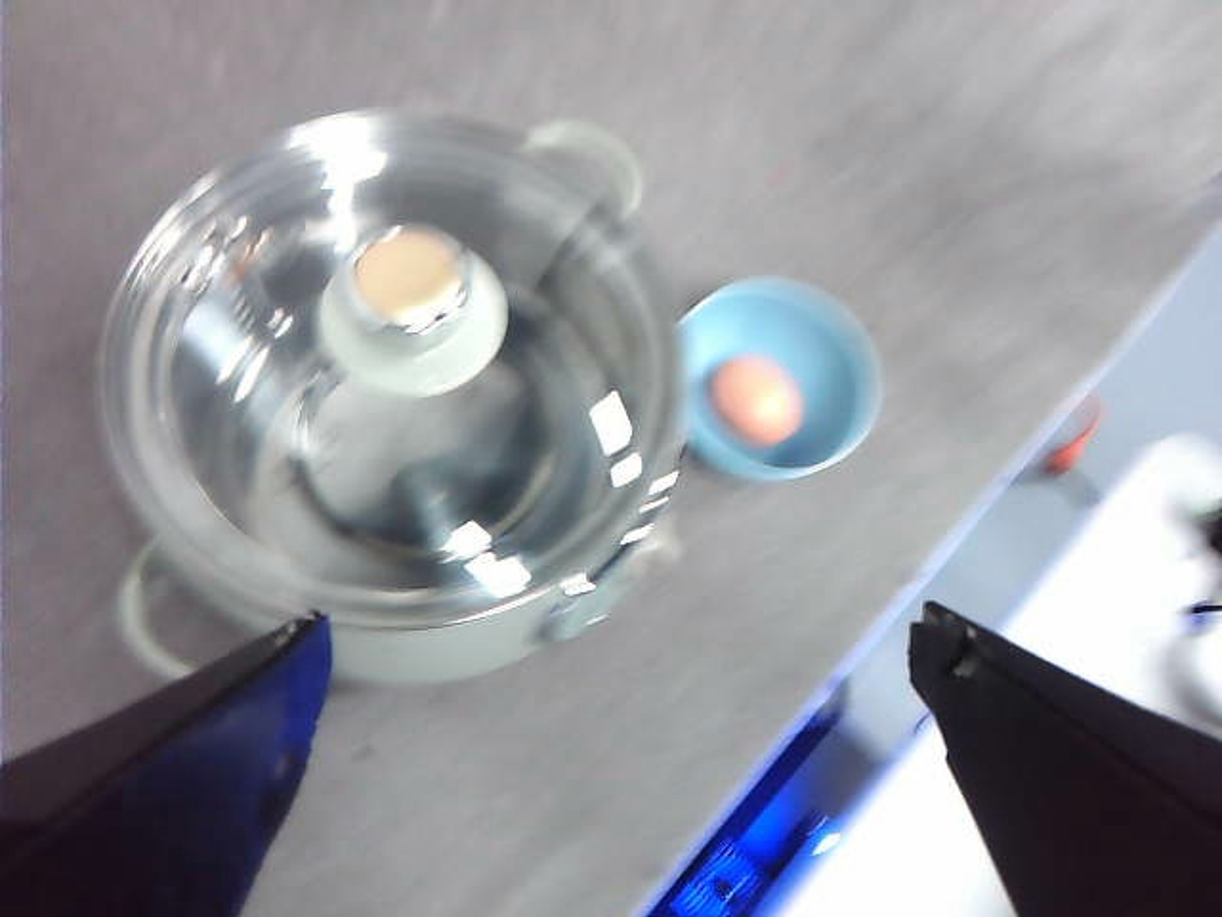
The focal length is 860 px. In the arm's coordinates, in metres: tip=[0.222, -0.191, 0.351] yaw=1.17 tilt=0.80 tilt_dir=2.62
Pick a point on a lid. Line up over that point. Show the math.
Lid: at (392, 367)
Going straight down, the gripper lands at: (544, 800)
Offset right in the image: about -0.071 m
Offset up in the image: about 0.146 m
Image right, in the arm's axes = (cos(yaw), sin(yaw)) = (cos(1.17), sin(1.17)) = (0.390, 0.921)
Image up, in the arm's axes = (-sin(yaw), cos(yaw)) = (-0.921, 0.390)
Move = offset right * image right + offset up * image up = -0.071 * (0.390, 0.921) + 0.146 * (-0.921, 0.390) = (-0.162, -0.008) m
Goal = tip + move = (0.222, -0.191) + (-0.162, -0.008) = (0.060, -0.199) m
Distance to move = sqrt((-0.162)^2 + (-0.008)^2) = 0.162 m
Lined up before moving (within 0.02 m)? 0.162 >= 0.02, so no
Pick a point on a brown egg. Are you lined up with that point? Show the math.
Brown egg: at (757, 400)
Going straight down, the gripper lands at: (544, 800)
Offset right in the image: about 0.116 m
Offset up in the image: about 0.219 m
Image right, in the arm's axes = (cos(yaw), sin(yaw)) = (cos(1.17), sin(1.17)) = (0.390, 0.921)
Image up, in the arm's axes = (-sin(yaw), cos(yaw)) = (-0.921, 0.390)
Move = offset right * image right + offset up * image up = 0.116 * (0.390, 0.921) + 0.219 * (-0.921, 0.390) = (-0.156, 0.192) m
Goal = tip + move = (0.222, -0.191) + (-0.156, 0.192) = (0.066, 0.001) m
Distance to move = sqrt((-0.156)^2 + 0.192^2) = 0.247 m
Lined up (within 0.02 m)? 0.247 >= 0.02, so no
